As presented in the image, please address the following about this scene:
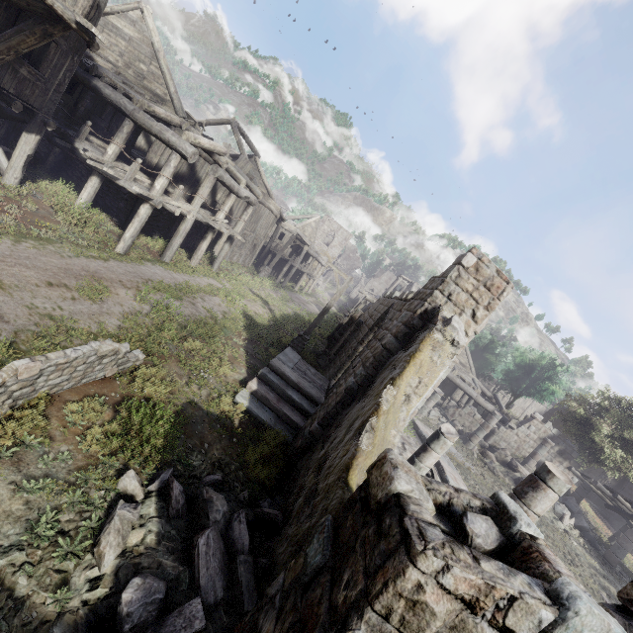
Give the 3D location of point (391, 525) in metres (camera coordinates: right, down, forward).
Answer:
(0.58, 1.63, 2.46)

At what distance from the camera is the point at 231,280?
1966 cm

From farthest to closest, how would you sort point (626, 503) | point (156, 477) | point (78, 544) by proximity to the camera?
point (626, 503), point (156, 477), point (78, 544)

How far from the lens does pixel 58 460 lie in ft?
15.8

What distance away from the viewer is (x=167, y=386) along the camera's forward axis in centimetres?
750

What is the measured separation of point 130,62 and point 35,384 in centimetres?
1628

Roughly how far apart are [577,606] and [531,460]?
21743mm

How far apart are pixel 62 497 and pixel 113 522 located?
32.7 inches

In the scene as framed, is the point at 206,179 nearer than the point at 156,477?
No

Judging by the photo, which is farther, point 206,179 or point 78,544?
point 206,179

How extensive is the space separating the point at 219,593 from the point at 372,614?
10.6 ft

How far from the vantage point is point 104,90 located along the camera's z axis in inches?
479

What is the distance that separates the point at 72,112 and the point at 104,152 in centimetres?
511

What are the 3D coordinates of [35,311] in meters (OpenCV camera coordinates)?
(-5.98, -0.12, 6.73)

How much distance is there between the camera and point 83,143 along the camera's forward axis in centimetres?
1220

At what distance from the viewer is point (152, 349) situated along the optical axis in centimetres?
852

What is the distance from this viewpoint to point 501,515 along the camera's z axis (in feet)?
9.90

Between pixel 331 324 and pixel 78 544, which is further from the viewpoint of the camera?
pixel 331 324

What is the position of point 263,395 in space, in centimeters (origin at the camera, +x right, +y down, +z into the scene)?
(-162, 240, 967)

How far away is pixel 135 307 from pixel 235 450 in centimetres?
521

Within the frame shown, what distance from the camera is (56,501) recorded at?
4453 mm

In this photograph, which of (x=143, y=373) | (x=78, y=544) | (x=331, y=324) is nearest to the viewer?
(x=78, y=544)

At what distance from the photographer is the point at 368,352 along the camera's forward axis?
862 cm
